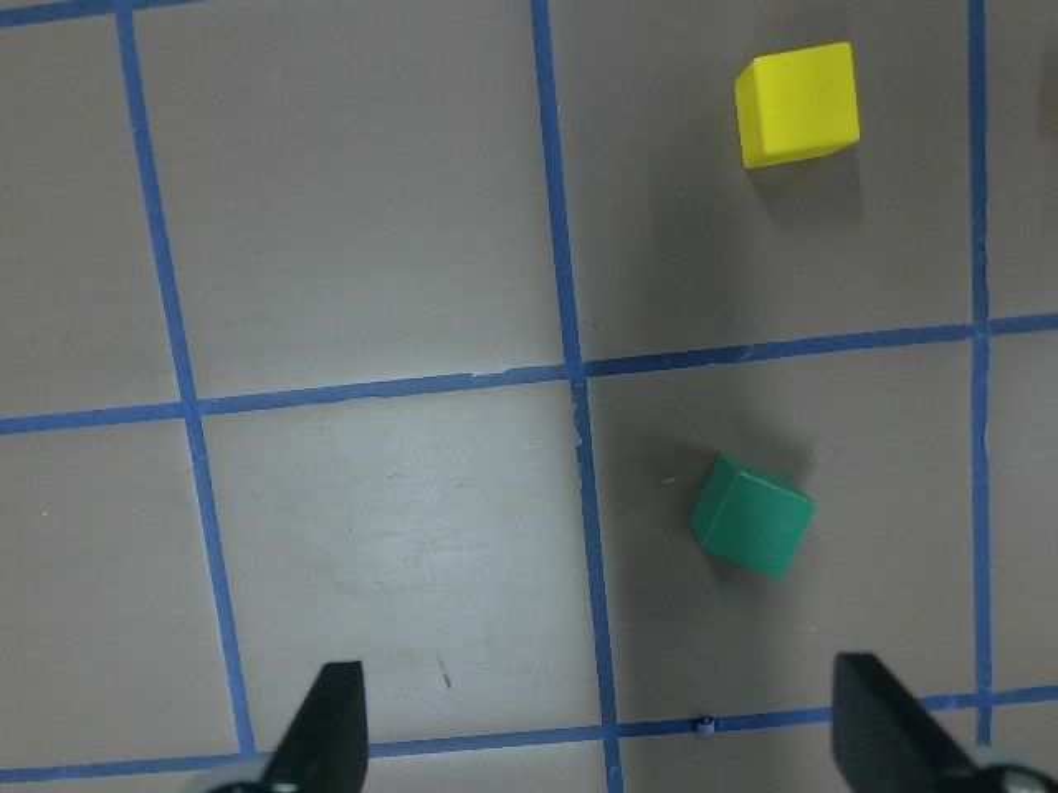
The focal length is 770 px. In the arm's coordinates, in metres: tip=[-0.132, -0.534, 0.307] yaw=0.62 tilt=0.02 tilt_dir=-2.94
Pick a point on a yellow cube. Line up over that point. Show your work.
Yellow cube: pixel (795, 98)
Where the gripper would land: (568, 440)
Error right in the image: about 0.119 m
Error up in the image: about 0.183 m
Image right, in the arm's axes = (cos(yaw), sin(yaw)) = (cos(0.62), sin(0.62)) = (0.814, 0.581)
Image up, in the arm's axes = (-sin(yaw), cos(yaw)) = (-0.581, 0.814)
Move = error right * image right + error up * image up = 0.119 * (0.814, 0.581) + 0.183 * (-0.581, 0.814) = (-0.009, 0.218) m
New position = tip + move = (-0.132, -0.534) + (-0.009, 0.218) = (-0.141, -0.316) m
Length of the move = sqrt((-0.009)^2 + 0.218^2) = 0.218 m
Lined up to begin with (within 0.02 m)? 0.218 >= 0.02, so no
